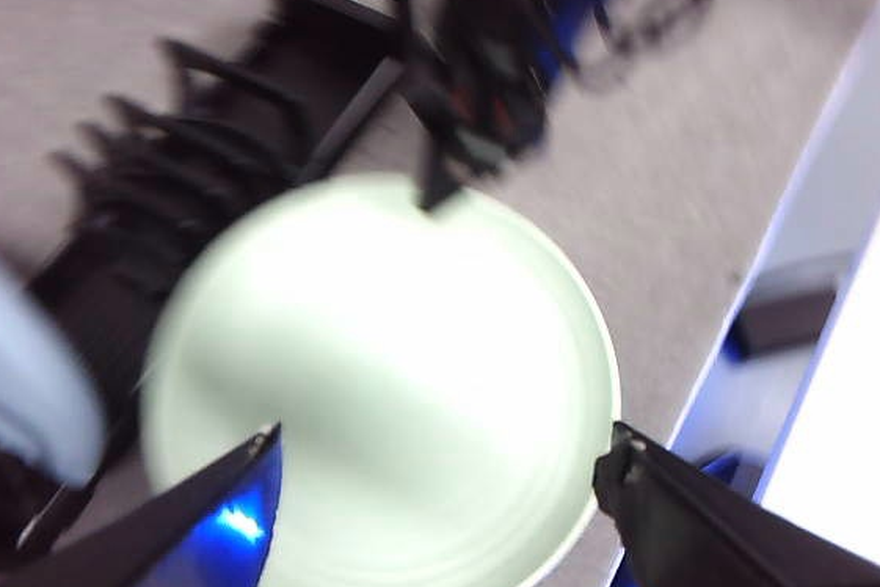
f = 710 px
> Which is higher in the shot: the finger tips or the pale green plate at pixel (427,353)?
the pale green plate at pixel (427,353)
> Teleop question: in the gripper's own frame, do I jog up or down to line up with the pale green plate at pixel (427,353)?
down
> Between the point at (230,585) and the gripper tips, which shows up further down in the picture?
the point at (230,585)
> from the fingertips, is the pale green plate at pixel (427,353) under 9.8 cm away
no
